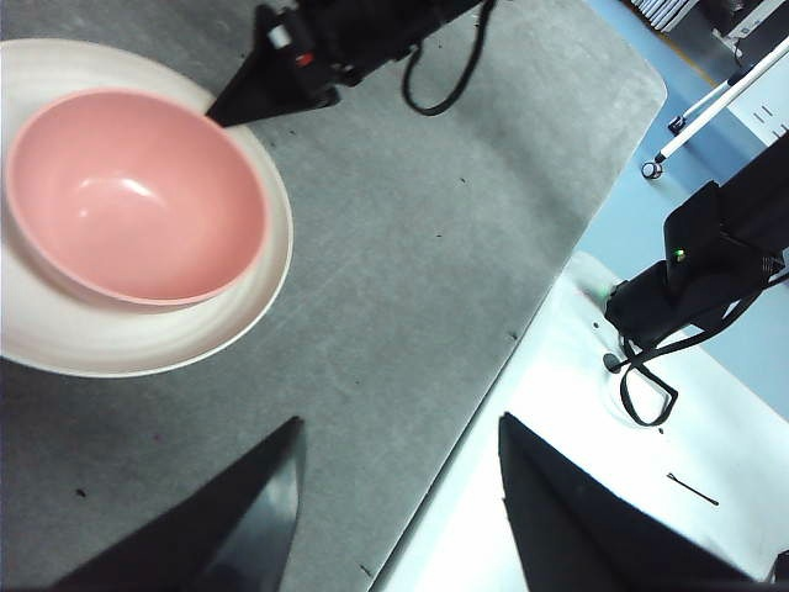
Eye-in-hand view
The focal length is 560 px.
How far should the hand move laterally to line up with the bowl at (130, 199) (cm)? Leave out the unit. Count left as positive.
+16.7
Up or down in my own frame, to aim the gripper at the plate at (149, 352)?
down
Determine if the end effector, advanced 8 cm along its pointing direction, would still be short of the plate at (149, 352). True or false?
true
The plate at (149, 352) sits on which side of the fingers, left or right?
left
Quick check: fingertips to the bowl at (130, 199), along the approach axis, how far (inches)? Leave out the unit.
9.2
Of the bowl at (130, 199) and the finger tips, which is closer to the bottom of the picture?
the finger tips
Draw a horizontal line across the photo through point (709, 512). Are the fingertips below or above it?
above
